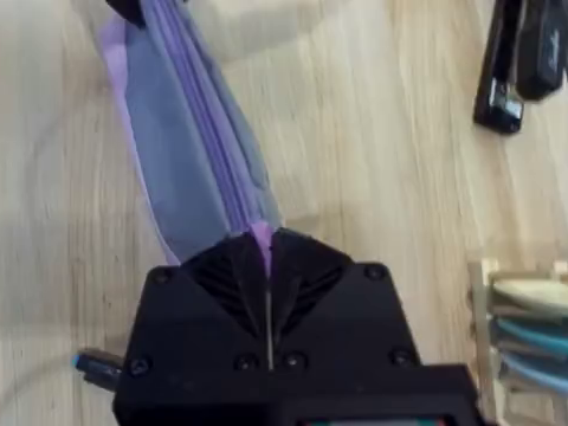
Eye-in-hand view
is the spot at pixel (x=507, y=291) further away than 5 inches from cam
yes
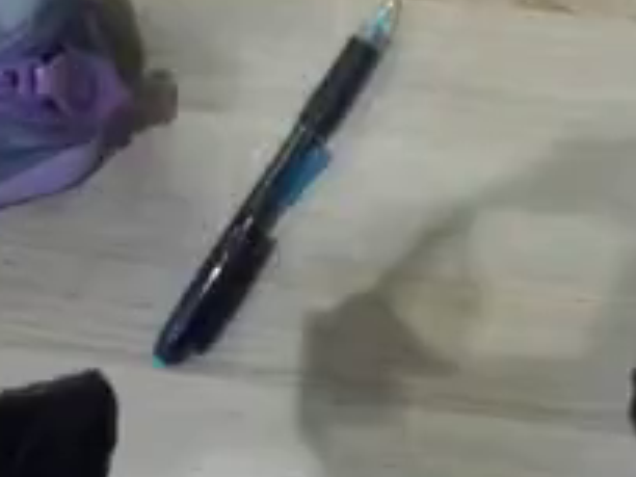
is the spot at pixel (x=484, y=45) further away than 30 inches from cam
no
